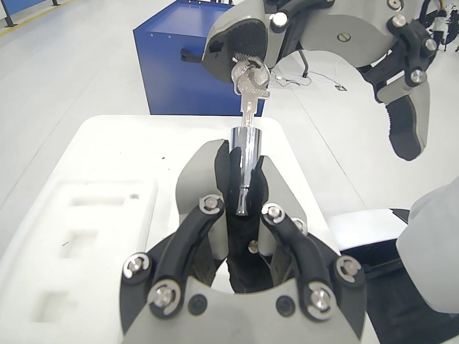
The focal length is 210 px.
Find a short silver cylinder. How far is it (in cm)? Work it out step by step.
Position in the image: (246, 137)
Opposite edges: (246, 127), (246, 215)
Apparent size = 215 - 127 = 88 px
Actual size ~ 5.0 cm
Distance from the camera = focal length * actual size / apparent size = 210 * 5.0 / 88 = 11.9 cm
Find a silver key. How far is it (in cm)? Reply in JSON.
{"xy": [249, 74], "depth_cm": 13.4}
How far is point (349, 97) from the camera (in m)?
2.34
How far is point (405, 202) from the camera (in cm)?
136.5
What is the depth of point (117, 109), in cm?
163.4
